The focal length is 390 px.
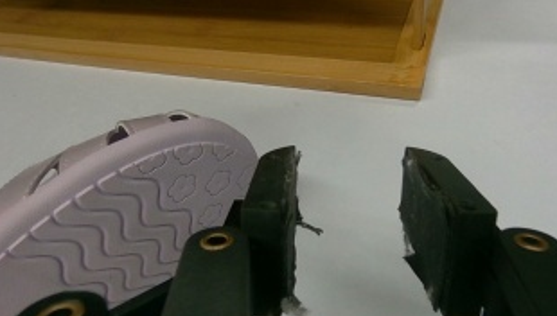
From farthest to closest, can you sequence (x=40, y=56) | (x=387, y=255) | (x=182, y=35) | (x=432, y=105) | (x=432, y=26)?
(x=40, y=56) → (x=182, y=35) → (x=432, y=26) → (x=432, y=105) → (x=387, y=255)

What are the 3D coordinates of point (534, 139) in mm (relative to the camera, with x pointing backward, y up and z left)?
(-177, 9, -123)

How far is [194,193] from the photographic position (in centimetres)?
14.5

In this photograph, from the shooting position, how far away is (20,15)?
0.387 m

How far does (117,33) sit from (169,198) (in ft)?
0.770

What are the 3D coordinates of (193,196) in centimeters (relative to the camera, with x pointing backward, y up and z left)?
(-14.5, -1.4, 3.1)

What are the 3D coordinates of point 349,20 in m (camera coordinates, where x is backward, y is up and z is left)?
(-0.270, 0.097, -0.050)

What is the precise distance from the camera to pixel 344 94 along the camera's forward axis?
22.7 cm

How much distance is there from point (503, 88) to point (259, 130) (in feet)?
0.450

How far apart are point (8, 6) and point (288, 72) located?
336 millimetres

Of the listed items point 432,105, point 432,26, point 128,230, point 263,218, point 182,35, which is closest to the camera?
point 263,218

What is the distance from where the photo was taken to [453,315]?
0.074 meters

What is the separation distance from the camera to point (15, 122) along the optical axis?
27.5 centimetres

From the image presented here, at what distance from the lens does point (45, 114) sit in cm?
27.5

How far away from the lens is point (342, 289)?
5.93 inches

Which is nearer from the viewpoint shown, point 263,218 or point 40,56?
point 263,218

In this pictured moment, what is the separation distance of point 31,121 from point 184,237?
7.22 inches

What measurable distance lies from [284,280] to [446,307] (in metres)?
0.032

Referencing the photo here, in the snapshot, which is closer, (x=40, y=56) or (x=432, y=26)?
(x=432, y=26)

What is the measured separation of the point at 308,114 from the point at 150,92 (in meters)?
0.114

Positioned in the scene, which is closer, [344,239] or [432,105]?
[344,239]

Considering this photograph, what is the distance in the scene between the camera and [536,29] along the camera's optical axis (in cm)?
23.1

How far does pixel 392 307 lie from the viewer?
0.142 metres
